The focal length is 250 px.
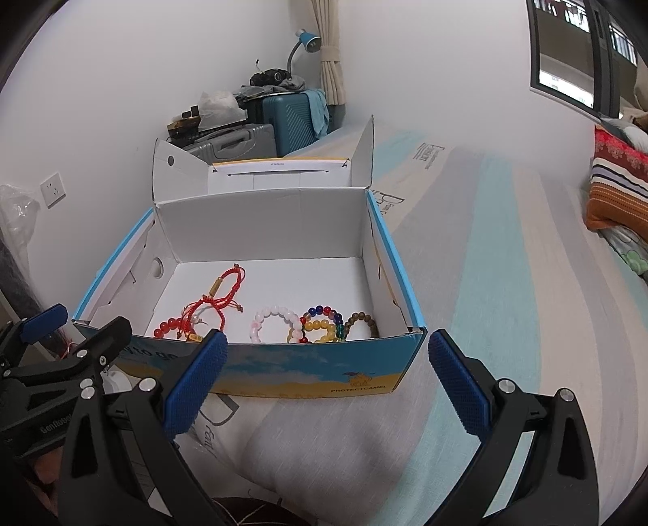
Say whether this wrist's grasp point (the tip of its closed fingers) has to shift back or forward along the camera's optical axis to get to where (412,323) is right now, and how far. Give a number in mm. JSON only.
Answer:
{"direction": "forward", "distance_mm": 42}

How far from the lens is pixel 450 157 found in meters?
0.873

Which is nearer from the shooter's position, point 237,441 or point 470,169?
point 237,441

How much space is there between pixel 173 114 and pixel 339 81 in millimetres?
811

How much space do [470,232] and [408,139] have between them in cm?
72.3

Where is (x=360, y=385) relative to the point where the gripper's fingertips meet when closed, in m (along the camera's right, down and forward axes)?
(0.026, 0.076, 0.082)

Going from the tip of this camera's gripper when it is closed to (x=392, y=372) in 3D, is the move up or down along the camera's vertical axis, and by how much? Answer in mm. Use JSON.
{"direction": "down", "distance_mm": 57}

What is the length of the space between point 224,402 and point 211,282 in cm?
19.3

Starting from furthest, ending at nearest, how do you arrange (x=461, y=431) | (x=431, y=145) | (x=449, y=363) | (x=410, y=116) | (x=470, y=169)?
(x=410, y=116) > (x=431, y=145) > (x=470, y=169) > (x=461, y=431) > (x=449, y=363)

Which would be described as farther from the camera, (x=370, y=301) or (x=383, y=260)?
(x=370, y=301)

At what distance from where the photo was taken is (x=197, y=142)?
70.6cm

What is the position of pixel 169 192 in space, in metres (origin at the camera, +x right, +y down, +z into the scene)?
(-0.284, -0.126, 0.361)

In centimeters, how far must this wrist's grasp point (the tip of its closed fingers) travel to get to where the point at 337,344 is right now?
3.1

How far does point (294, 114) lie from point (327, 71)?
33.9cm

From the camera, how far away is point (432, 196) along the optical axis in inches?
24.46

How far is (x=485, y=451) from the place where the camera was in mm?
39

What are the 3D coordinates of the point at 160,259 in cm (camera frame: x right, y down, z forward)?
(-27.7, -0.7, 33.7)

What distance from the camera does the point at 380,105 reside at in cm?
109.1

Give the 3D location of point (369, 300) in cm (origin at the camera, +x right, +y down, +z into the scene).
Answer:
(5.1, 4.8, 33.2)

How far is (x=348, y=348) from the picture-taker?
0.161m

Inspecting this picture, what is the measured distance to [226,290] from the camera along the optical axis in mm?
343

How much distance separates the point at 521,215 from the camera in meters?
0.555

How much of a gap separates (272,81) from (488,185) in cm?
99.4

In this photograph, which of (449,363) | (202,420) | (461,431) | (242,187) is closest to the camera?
(449,363)

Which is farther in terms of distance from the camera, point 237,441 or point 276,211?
point 276,211

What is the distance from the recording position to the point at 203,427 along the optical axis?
8.10 inches

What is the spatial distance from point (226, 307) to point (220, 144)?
664mm
